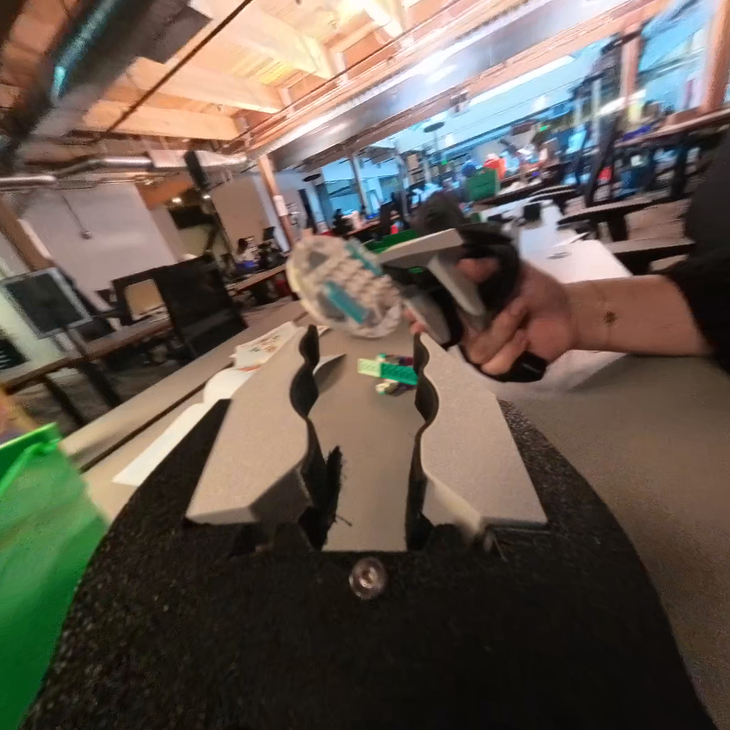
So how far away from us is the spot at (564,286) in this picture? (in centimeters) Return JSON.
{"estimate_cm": 24.6}
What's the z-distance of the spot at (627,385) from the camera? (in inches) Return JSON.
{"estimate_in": 9.0}
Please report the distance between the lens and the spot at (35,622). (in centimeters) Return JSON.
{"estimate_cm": 13.6}
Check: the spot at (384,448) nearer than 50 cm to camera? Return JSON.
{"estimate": true}
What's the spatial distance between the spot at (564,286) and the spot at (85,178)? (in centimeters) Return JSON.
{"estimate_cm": 732.5}
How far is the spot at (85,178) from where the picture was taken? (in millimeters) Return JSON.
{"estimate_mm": 4993}
